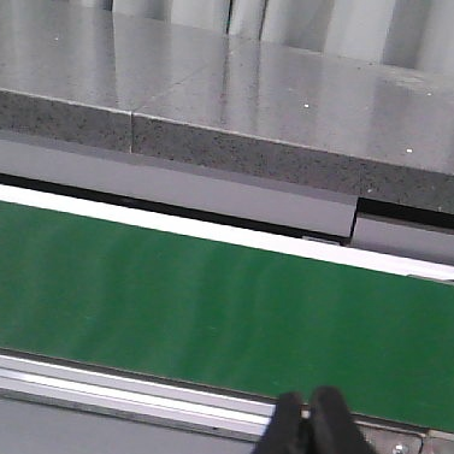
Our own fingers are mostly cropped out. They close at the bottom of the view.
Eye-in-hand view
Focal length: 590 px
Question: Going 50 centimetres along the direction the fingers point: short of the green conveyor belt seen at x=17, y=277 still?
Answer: no

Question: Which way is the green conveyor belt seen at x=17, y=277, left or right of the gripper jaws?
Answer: left

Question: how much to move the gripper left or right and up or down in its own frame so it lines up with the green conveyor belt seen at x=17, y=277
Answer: 16.5 centimetres left, 4.8 centimetres down

